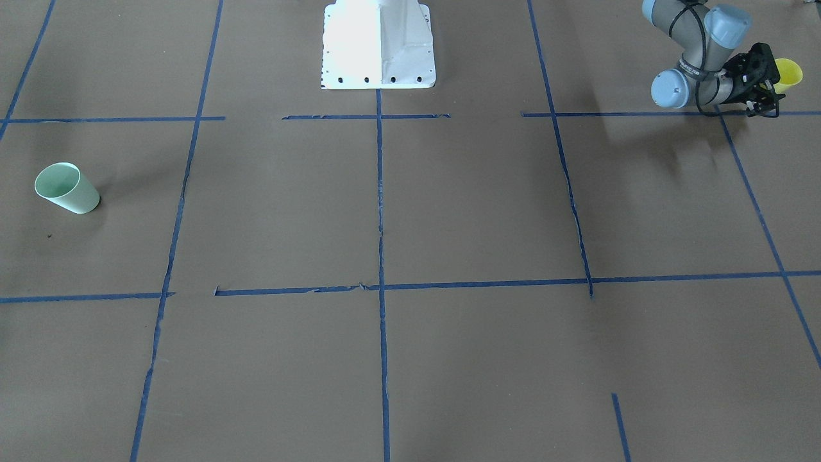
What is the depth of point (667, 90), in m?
0.89
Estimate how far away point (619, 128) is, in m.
1.01
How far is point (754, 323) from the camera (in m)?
0.84
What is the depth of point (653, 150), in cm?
99.3
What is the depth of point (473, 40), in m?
1.11
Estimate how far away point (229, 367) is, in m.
0.76
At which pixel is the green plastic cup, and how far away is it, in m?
(63, 184), 0.848 m
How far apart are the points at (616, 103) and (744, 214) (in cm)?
36.2
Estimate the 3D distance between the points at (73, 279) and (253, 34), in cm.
66.9
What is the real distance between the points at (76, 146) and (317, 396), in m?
0.73
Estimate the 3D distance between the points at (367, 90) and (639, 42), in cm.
70.4
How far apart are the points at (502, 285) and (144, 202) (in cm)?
72.3
